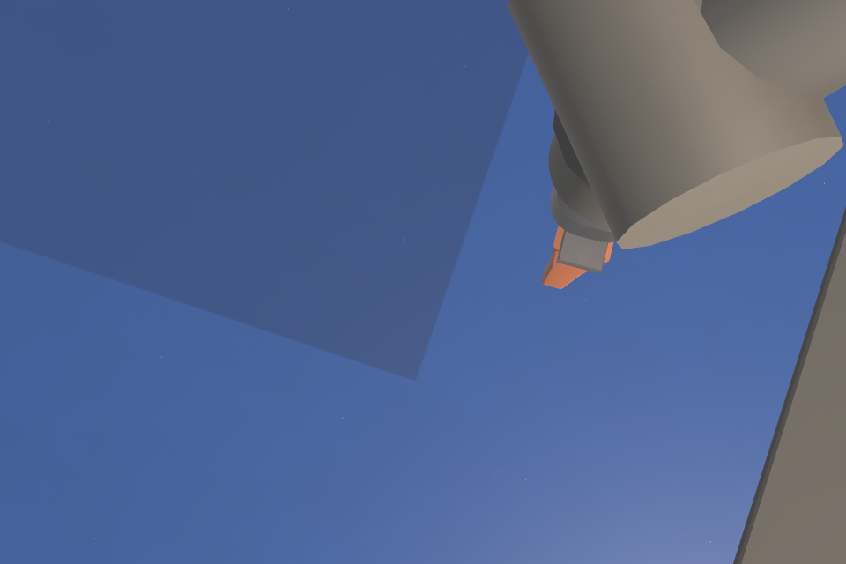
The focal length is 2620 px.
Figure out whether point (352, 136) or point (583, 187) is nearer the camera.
point (583, 187)

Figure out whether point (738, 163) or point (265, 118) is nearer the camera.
point (738, 163)

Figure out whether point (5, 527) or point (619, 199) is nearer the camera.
point (619, 199)

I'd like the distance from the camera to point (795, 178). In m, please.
1.118

